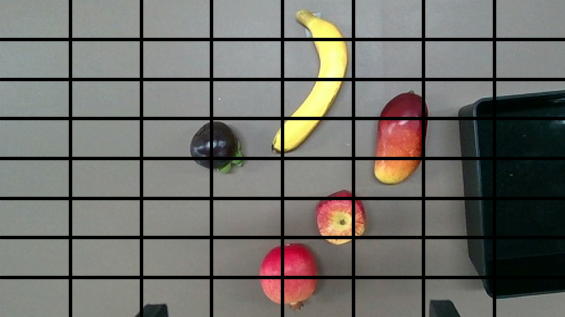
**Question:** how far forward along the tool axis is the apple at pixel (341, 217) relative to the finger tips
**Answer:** Around 392 millimetres to go.

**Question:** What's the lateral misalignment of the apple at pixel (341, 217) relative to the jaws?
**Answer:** I'd say 25 millimetres to the right.

